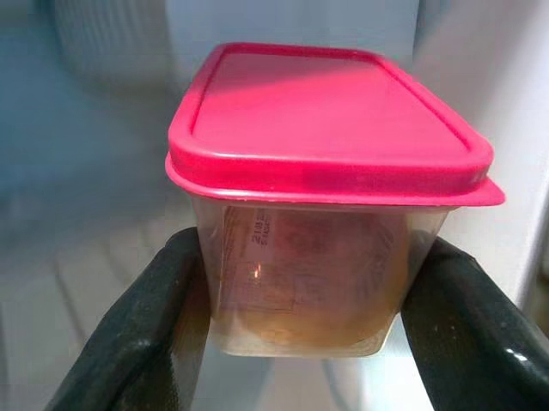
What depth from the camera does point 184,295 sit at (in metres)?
0.067

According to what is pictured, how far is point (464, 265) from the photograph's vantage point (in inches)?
2.87

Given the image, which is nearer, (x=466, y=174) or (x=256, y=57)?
(x=466, y=174)

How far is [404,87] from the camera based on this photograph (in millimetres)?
100

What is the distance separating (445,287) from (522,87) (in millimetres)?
189

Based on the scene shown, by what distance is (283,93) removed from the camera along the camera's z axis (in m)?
0.091

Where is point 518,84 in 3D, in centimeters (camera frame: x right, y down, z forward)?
(14.2, -7.0, 20.1)

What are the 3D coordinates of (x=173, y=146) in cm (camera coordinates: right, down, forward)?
(-1.8, -1.0, 6.2)

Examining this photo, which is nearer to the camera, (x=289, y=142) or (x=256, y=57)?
(x=289, y=142)

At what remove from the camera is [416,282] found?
0.085 m

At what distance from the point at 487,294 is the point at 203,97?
0.244 ft

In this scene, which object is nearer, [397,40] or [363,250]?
[363,250]

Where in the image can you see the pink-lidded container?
(317, 214)

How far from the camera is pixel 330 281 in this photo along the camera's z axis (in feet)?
0.279

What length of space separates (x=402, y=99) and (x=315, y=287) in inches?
2.14

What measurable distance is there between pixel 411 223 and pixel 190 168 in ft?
0.147

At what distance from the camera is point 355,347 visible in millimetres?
99

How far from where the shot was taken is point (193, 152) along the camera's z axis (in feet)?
0.193
